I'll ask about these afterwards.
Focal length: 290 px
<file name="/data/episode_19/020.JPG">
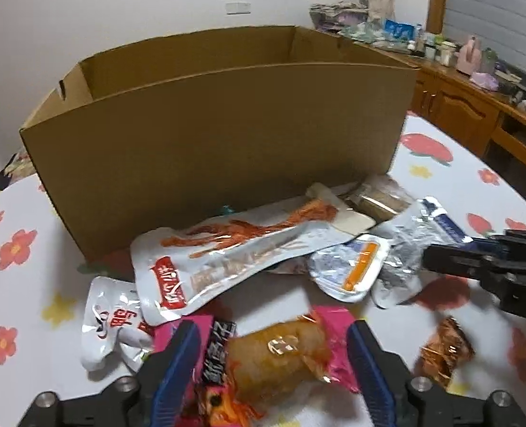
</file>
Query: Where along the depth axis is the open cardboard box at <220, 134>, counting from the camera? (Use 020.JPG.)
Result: 0.188 meters
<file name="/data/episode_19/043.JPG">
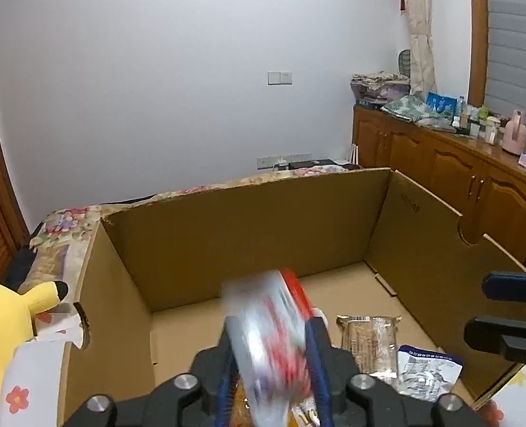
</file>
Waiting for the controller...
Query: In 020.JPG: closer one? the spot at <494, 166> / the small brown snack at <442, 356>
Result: The small brown snack at <442, 356>
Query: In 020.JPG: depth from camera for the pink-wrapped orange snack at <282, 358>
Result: 0.124 meters
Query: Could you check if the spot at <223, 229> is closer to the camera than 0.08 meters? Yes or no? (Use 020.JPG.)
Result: No
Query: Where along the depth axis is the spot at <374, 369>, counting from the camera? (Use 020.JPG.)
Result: 0.072 meters
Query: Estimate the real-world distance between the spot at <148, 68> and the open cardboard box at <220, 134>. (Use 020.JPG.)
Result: 0.233 meters
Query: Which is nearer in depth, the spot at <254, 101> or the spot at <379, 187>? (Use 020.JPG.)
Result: The spot at <254, 101>
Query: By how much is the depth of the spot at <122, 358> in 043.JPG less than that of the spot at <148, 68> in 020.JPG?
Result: 0.154 meters
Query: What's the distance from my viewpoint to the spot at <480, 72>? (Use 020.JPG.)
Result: 1.117 meters
